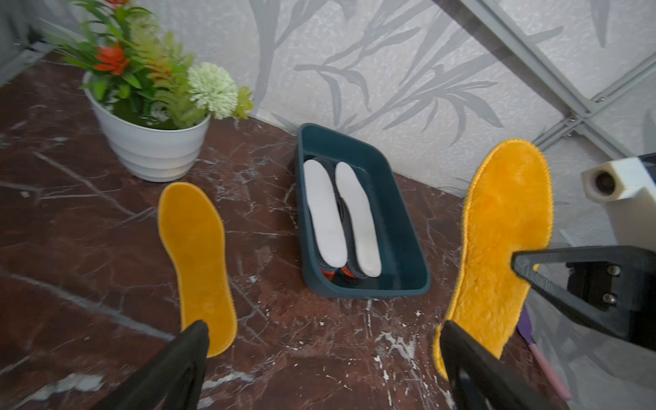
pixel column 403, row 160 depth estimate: 734 millimeters
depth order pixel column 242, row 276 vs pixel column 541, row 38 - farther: pixel column 541, row 38
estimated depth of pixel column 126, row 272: 274 millimeters
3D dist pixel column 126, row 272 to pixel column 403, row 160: 699 millimeters
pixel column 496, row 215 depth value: 217 millimeters
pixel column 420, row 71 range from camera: 537 millimeters
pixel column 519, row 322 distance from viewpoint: 580 millimeters
